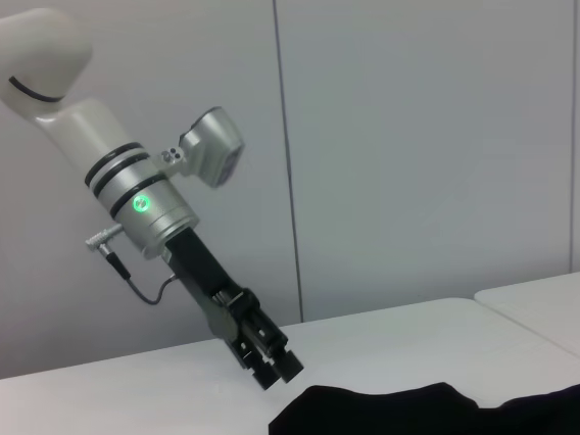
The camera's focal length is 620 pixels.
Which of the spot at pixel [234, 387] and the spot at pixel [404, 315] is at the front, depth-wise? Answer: spot at pixel [234, 387]
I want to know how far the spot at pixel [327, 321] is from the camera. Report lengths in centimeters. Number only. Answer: 76.0
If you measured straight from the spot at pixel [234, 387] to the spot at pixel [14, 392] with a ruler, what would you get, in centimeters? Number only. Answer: 22.9
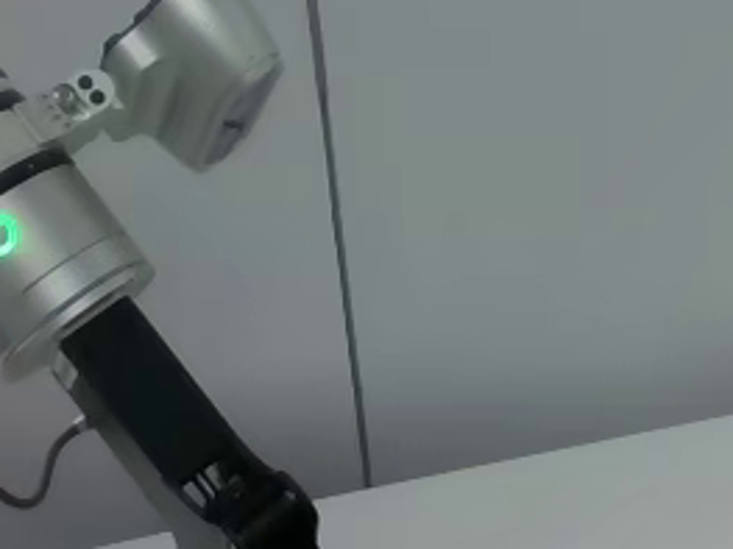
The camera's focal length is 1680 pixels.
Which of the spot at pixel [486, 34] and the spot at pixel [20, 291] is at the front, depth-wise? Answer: spot at pixel [20, 291]
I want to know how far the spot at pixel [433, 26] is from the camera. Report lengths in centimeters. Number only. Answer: 80.5
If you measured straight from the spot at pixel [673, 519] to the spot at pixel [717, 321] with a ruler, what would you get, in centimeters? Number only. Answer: 19.3
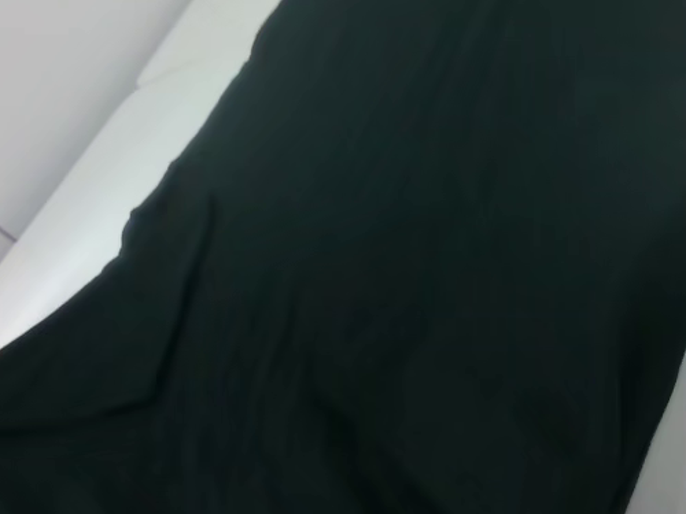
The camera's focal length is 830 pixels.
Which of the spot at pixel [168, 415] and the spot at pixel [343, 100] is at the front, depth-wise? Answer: spot at pixel [168, 415]
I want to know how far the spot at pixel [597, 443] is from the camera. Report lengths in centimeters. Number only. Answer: 26.7
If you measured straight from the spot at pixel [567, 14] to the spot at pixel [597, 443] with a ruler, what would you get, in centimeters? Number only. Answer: 24.7
